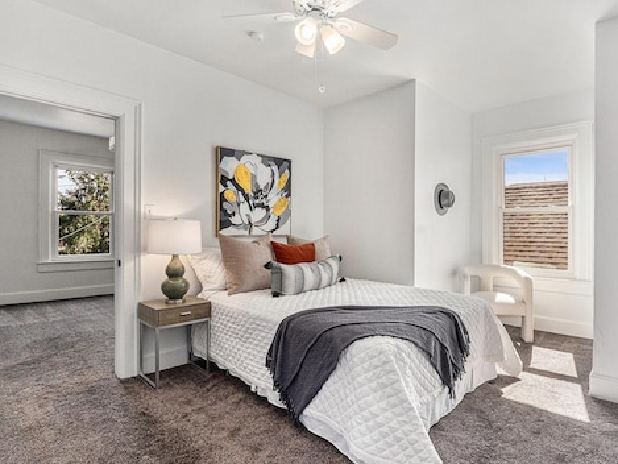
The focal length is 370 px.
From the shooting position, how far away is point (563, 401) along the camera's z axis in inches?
91.8

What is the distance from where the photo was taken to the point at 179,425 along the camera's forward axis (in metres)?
2.30

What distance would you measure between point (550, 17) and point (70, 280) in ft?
23.1

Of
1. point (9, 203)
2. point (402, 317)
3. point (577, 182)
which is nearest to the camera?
point (402, 317)

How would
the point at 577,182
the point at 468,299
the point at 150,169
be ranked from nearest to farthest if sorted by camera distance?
the point at 468,299
the point at 150,169
the point at 577,182

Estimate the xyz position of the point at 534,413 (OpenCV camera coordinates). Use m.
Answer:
(1.43, 1.15, 2.20)

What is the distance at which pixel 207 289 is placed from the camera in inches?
127

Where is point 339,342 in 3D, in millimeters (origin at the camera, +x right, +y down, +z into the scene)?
(172, 581, 1954)

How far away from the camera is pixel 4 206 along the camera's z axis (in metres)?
5.76

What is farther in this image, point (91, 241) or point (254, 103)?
point (91, 241)

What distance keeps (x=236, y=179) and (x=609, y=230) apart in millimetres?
3110

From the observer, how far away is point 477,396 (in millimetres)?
2473

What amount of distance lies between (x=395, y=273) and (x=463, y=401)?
150 centimetres

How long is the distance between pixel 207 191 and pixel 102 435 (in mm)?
1985

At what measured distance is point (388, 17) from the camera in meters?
2.52

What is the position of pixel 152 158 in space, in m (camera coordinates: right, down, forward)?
(-1.26, -0.60, 3.18)

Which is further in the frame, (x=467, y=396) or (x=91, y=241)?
(x=91, y=241)

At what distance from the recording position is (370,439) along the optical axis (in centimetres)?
171

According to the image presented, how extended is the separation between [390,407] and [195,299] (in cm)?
190

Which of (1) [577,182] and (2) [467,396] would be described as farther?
(1) [577,182]

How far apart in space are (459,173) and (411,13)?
7.71ft

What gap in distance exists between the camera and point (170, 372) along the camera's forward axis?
124 inches

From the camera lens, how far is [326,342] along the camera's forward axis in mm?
2029
